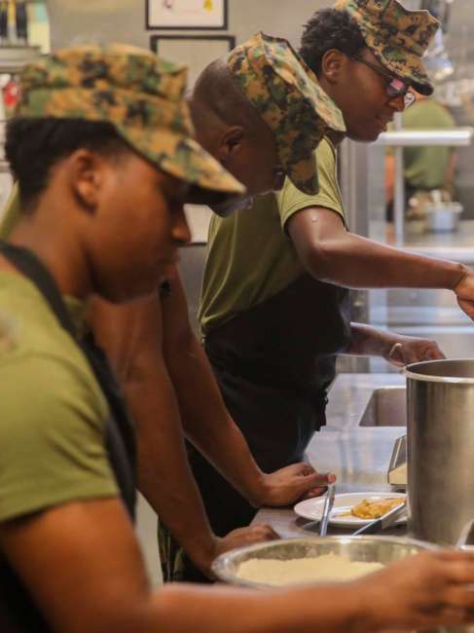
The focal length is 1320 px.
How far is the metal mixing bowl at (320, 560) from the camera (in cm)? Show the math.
Endpoints: (212, 568), (429, 548)
Real span ≈ 35.4 cm
Span in pixels = √((429 − 212)² + (568 − 548)²) = 218 px
Depth = focal length × real span / span in pixels = 1320 × 35.4 / 218 = 214.3 cm
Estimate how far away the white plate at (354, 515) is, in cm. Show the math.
Endpoints: (292, 510), (396, 505)
Real span ≈ 20.7 cm
Span in pixels = √((396 − 292)² + (510 − 505)²) = 104 px
Depth = focal length × real span / span in pixels = 1320 × 20.7 / 104 = 262.7 cm
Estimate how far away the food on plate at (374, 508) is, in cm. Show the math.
Endpoints: (350, 513), (404, 500)
Real span ≈ 10.8 cm
Span in pixels = √((404 − 350)² + (513 − 500)²) = 56 px
Depth = focal length × real span / span in pixels = 1320 × 10.8 / 56 = 254.6 cm
